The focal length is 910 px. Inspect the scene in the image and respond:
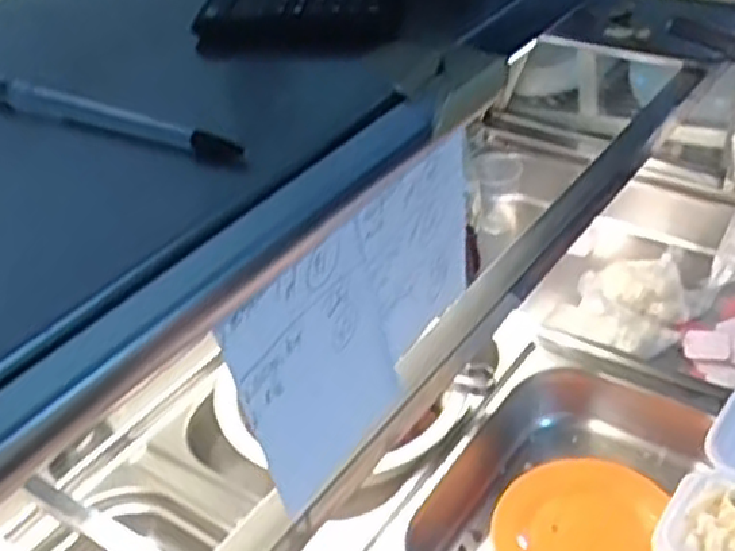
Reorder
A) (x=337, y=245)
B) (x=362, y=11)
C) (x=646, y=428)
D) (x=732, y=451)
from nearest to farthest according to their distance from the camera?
(x=337, y=245)
(x=362, y=11)
(x=732, y=451)
(x=646, y=428)

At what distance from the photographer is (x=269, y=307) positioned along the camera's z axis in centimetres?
35.3

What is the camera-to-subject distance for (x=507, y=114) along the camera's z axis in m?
1.263

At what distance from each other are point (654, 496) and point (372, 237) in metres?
0.542

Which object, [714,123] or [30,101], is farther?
[714,123]

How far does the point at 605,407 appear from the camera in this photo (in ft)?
2.927

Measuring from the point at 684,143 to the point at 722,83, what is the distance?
13.0 cm

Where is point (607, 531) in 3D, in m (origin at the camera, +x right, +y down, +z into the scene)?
(0.216, 0.231, 0.804)

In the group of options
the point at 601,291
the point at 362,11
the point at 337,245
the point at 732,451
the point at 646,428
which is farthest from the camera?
the point at 601,291

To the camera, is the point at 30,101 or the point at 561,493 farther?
the point at 561,493

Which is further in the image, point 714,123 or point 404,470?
point 714,123

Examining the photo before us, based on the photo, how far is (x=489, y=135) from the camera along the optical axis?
49.84 inches

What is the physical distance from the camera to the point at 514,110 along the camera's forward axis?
4.177ft

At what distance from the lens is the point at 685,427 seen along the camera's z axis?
0.862 meters

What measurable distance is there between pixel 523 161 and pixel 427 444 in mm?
464

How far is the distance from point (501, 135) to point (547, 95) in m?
0.107

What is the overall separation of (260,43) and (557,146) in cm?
87.3

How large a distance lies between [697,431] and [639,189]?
1.289 ft

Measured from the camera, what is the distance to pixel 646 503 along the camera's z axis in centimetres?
81.3

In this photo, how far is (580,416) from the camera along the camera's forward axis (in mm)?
901

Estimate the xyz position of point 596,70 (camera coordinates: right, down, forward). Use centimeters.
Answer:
(29.7, -26.5, 116.3)

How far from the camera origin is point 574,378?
2.936 feet

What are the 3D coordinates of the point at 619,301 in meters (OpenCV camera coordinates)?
(0.284, 0.030, 1.006)
